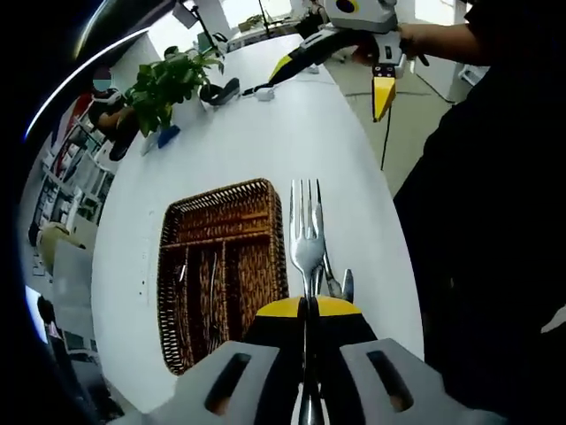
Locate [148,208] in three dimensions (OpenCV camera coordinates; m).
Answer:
(-0.461, -0.029, 0.422)

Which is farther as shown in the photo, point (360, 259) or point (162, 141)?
point (162, 141)

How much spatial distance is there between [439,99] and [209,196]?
242.7 centimetres

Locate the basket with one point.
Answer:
(219,275)

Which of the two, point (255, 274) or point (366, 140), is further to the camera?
point (366, 140)

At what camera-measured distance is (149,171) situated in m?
0.505

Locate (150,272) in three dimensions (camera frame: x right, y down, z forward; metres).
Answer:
(-0.372, 0.134, 0.335)

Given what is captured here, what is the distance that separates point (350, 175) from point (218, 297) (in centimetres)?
32.5

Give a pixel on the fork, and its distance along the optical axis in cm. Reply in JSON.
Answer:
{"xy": [305, 232], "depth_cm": 13.2}

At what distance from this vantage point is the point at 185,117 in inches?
20.07

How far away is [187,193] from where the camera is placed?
0.402 metres

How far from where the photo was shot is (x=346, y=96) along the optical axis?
60.39 inches

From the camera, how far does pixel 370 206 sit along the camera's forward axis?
12.01 inches

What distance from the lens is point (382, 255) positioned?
270mm

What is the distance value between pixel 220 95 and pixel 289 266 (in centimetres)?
59.9

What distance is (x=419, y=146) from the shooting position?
1176 mm

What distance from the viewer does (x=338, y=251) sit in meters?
0.286

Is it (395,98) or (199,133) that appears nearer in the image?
(199,133)

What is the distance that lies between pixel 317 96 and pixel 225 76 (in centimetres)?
64.5
